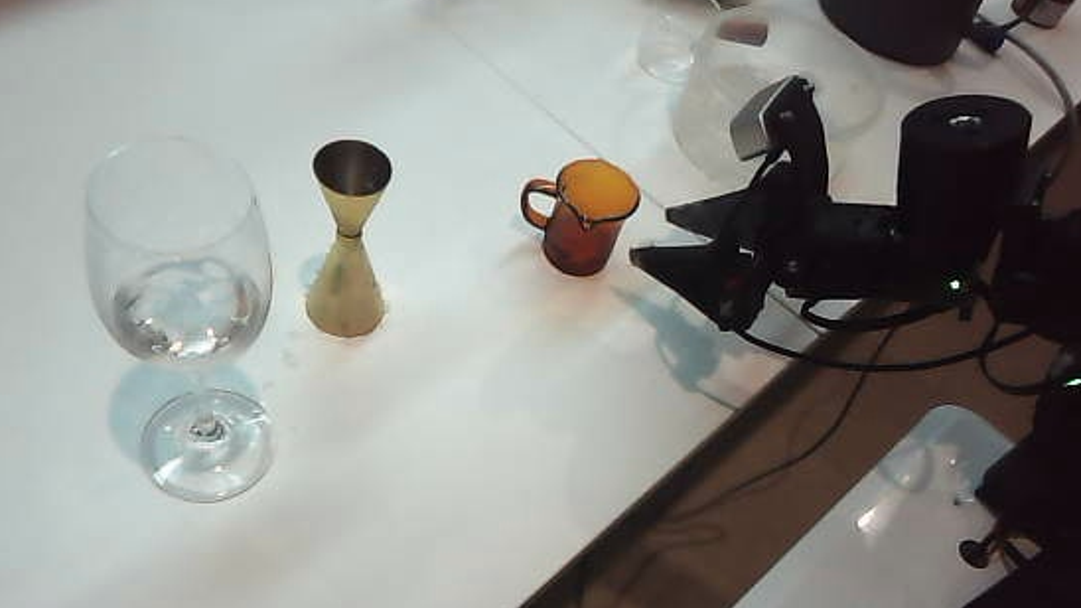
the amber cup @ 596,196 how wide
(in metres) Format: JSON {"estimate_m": 0.072}
